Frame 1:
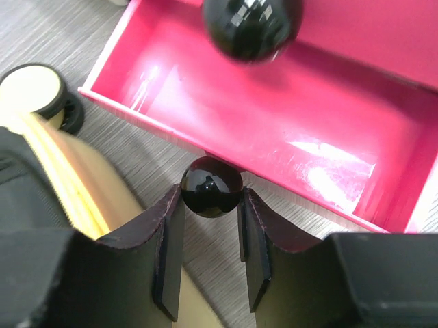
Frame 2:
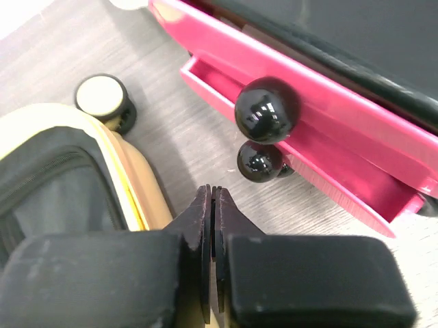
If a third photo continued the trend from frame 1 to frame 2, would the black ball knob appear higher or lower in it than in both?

higher

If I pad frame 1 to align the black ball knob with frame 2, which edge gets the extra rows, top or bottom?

bottom

